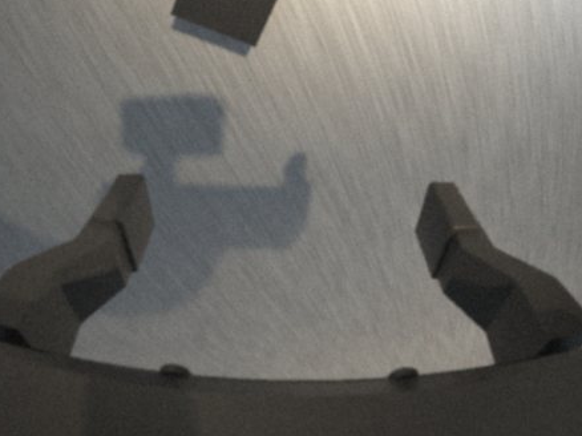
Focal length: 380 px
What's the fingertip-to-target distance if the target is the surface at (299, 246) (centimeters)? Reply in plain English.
The separation between the fingertips and the surface at (299, 246) measures 20.0 cm.

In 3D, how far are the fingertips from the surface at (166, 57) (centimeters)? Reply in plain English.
The surface at (166, 57) sits 15.2 cm from the gripper's fingertips.

